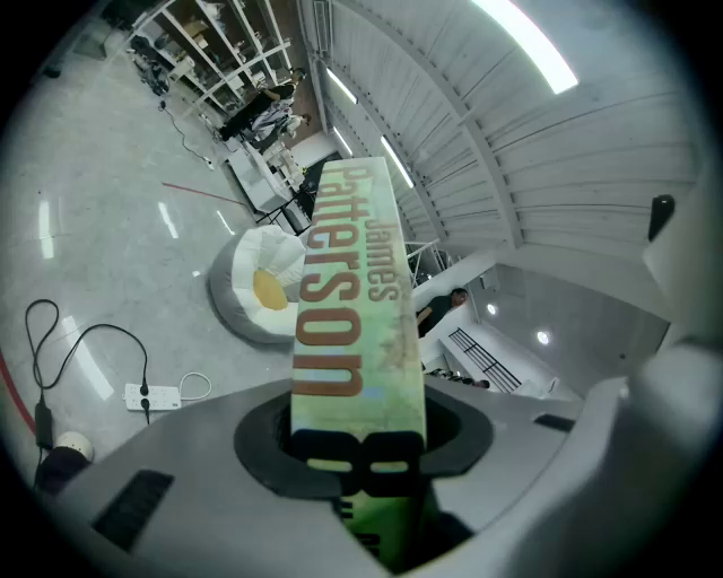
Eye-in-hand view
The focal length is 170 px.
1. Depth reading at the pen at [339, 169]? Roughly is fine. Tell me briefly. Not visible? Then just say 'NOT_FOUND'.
NOT_FOUND
2. I want the one farther from the camera, the point at [435, 290] or the point at [472, 353]. Tell me briefly.
The point at [472, 353] is further away.
3. Tell me the distance between the point at [276, 251] and the point at [261, 282]. Roughly is fine. Tell me briefly.
Roughly 0.3 meters in a straight line.
